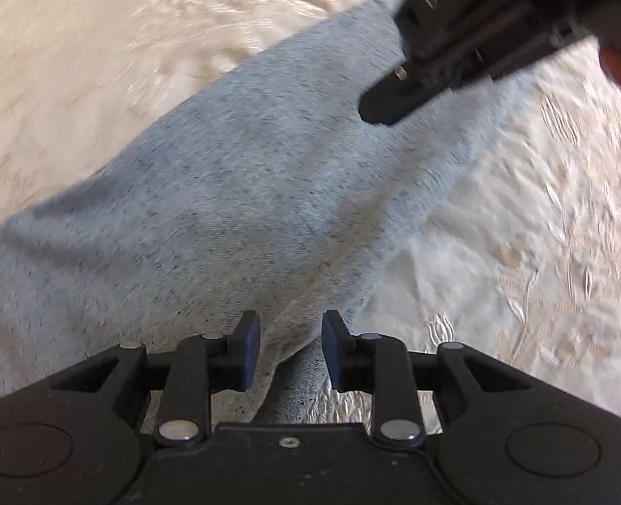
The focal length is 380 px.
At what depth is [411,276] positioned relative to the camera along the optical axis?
0.209 m

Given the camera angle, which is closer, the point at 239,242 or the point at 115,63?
the point at 239,242

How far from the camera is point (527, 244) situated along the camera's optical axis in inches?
8.14

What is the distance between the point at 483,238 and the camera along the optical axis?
21.2cm

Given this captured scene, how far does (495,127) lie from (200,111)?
0.216 meters

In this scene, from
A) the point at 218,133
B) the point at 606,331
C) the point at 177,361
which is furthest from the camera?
the point at 218,133

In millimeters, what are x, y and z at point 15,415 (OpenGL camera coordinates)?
(-57, -33, -52)

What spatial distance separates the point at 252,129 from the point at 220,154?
0.094 ft

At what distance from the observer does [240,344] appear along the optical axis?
107 mm

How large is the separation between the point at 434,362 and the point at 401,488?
0.175 ft

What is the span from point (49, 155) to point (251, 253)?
0.789 ft

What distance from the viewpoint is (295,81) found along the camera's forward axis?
263mm

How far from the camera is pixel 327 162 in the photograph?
235mm

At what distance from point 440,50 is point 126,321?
207 mm

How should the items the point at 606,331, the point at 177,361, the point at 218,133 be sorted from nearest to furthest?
the point at 177,361, the point at 606,331, the point at 218,133

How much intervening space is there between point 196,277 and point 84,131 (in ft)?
0.668

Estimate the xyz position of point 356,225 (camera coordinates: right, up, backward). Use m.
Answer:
(0.027, 0.016, -0.218)

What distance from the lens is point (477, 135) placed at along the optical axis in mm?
235

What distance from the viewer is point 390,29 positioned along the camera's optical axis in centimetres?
28.4

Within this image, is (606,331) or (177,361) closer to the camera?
(177,361)

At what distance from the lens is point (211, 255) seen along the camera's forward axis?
216mm

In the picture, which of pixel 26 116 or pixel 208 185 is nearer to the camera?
pixel 208 185

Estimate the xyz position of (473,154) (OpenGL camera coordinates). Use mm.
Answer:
(111, 65, -232)
